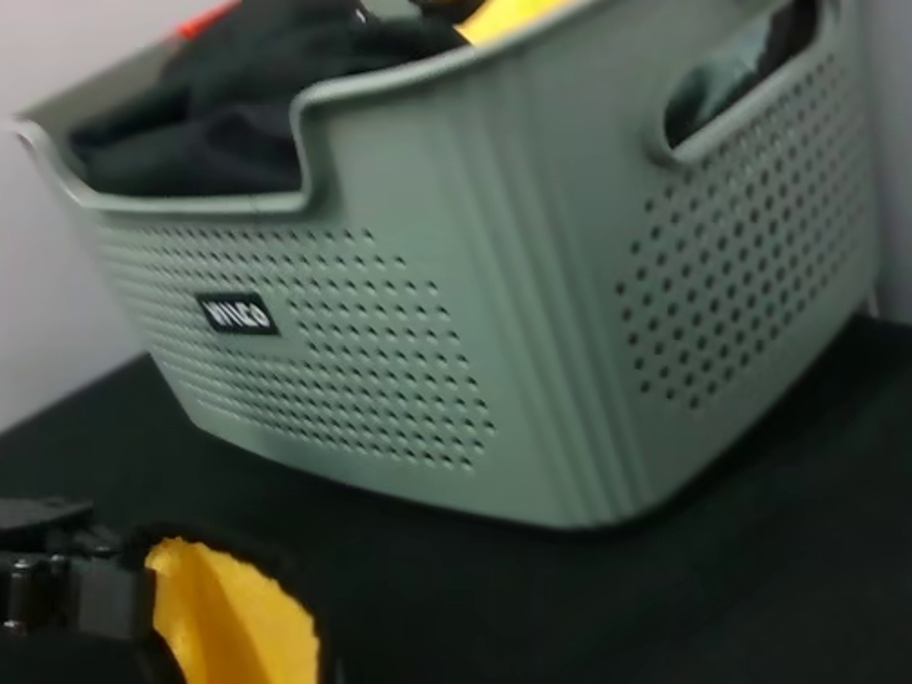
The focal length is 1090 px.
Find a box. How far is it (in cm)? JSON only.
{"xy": [482, 272], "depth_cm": 37.7}
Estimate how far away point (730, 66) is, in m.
0.398
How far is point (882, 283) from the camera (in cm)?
55.6
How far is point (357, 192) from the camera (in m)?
0.377
